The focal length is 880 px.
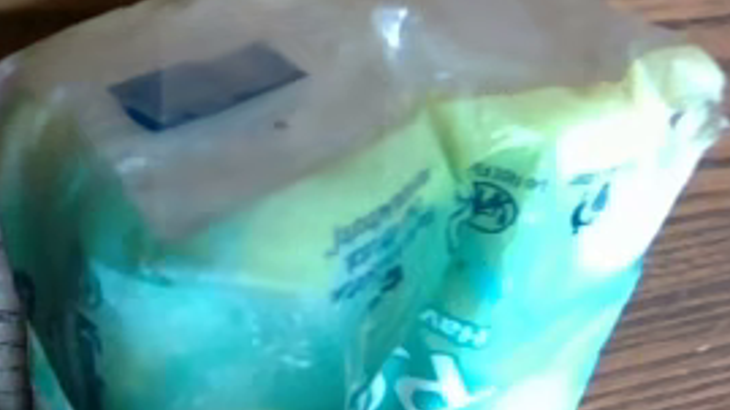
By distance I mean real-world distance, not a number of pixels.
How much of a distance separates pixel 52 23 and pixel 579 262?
1.78 inches

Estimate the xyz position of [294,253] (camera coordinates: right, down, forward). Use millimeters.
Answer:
(-5, 3, 57)

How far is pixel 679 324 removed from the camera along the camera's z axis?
137 mm

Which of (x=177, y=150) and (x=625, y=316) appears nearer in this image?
(x=177, y=150)

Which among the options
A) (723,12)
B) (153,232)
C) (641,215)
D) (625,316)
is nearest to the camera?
(153,232)

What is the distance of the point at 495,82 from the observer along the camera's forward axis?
66 mm

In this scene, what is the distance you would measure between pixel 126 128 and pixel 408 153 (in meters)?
0.019

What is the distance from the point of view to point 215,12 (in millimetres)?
67

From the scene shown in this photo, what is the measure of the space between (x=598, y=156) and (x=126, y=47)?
1.38 inches

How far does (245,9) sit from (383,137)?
1.6 centimetres

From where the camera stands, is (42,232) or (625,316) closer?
(42,232)

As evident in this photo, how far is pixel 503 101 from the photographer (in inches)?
2.56

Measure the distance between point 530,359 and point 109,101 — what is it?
4.2cm

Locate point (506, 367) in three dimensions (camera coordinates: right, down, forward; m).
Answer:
(0.011, 0.014, 0.078)

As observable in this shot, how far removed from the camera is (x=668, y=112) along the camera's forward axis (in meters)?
0.071

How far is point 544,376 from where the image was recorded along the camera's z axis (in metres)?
0.082

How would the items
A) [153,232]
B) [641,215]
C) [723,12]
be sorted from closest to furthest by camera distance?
[153,232], [641,215], [723,12]

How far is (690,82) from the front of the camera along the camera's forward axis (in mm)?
72

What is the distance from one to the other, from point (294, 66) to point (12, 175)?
0.072 feet

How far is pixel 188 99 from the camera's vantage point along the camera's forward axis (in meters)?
0.061

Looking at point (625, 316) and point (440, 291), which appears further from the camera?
point (625, 316)

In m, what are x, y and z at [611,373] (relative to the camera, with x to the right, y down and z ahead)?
(0.034, 0.024, 0.137)

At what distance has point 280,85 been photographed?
0.063 metres
